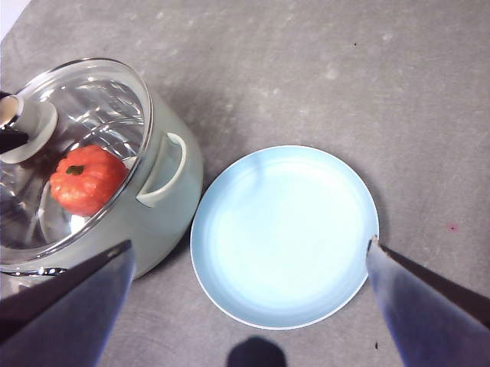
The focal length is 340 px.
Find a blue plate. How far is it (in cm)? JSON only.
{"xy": [285, 225], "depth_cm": 38.4}
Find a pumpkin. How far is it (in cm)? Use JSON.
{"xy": [87, 177], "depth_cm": 36.3}
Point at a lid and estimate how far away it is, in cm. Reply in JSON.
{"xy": [99, 95], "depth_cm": 41.3}
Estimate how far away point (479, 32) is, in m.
0.417
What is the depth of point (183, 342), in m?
0.364
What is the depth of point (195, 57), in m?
0.562
